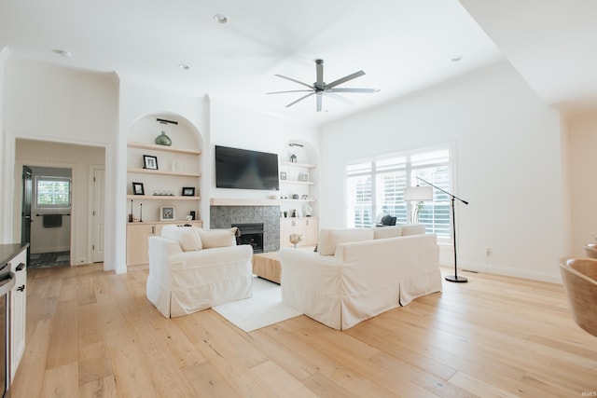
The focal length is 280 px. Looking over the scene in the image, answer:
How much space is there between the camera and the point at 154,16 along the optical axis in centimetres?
323

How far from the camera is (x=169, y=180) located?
564 cm

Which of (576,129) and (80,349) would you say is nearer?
(80,349)

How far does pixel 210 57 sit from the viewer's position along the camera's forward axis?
4.18 metres

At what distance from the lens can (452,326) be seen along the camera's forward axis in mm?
2557

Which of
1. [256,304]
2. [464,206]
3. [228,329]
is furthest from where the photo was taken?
[464,206]

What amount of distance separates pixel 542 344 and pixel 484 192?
297 cm

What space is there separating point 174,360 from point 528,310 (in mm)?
3418

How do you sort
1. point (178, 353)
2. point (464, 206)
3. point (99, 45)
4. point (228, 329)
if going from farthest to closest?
point (464, 206) > point (99, 45) > point (228, 329) > point (178, 353)

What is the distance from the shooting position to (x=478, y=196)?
4.70m

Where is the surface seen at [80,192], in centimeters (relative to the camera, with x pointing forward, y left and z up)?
(547, 429, 13)

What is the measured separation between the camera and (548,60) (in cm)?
283

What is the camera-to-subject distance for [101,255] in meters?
5.67

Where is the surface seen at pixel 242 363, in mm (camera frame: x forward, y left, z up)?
(1964, 392, -1159)

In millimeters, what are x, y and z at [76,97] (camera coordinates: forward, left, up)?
(4809, 3831, 1758)

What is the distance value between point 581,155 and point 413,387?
4.68 m

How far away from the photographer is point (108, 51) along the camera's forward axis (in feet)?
13.2

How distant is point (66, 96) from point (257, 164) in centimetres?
357

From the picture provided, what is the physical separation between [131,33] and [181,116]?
2.03 meters

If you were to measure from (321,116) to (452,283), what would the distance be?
4.80 metres

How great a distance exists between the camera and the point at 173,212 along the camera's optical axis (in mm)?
5555

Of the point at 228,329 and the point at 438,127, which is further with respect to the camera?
the point at 438,127

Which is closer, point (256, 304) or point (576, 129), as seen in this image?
point (256, 304)
